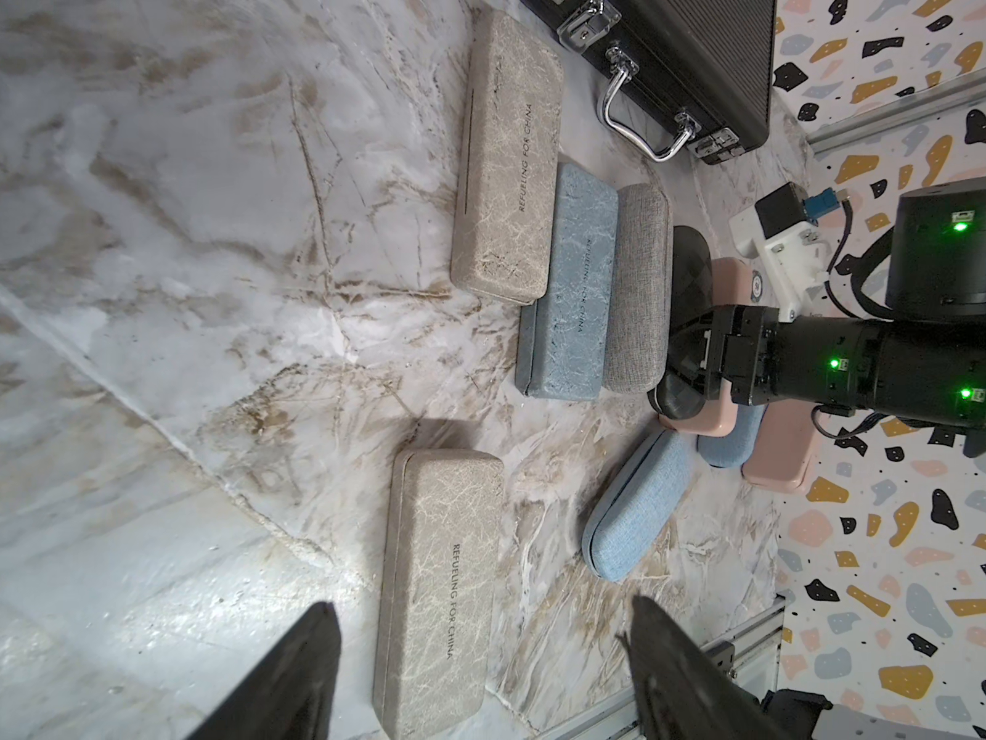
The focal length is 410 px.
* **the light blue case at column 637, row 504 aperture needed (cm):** 6.4
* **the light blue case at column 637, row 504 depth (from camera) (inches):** 14.2
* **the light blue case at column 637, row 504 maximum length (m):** 0.152
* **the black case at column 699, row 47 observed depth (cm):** 34.0
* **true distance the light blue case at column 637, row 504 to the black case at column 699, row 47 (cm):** 36.0
